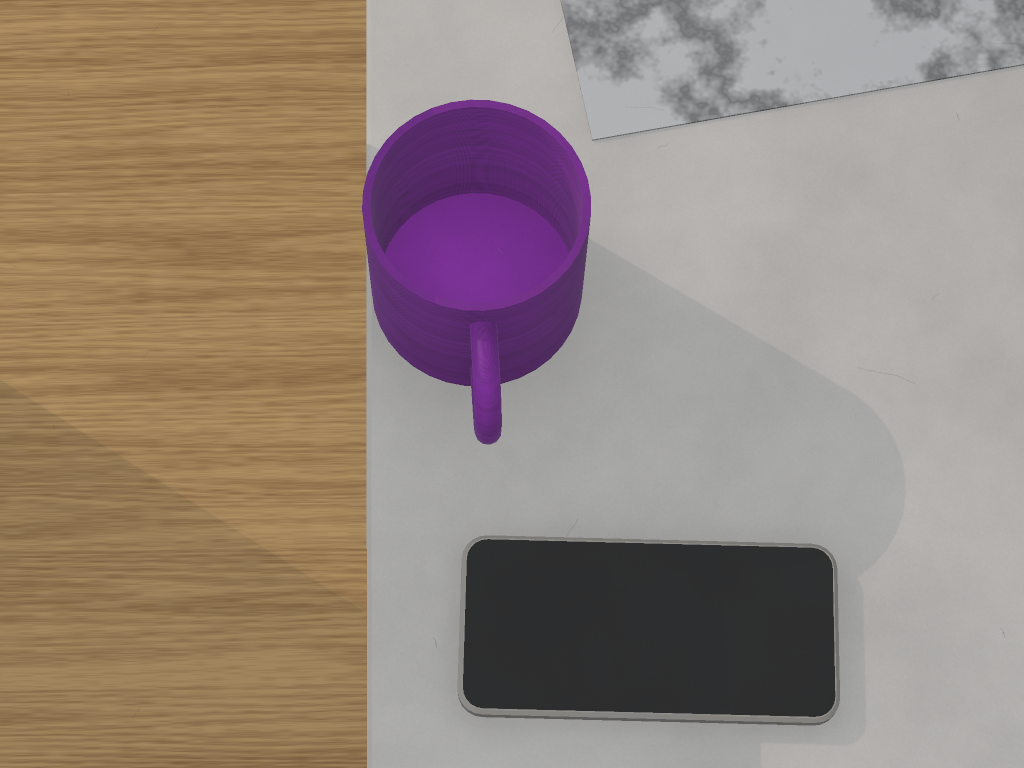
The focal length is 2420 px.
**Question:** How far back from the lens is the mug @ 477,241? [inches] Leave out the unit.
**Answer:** 37.7

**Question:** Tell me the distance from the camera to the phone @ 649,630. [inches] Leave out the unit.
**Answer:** 35.5

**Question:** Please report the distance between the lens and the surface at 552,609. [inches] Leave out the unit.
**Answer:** 35.6

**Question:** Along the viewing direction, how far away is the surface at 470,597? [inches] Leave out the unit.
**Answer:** 35.6

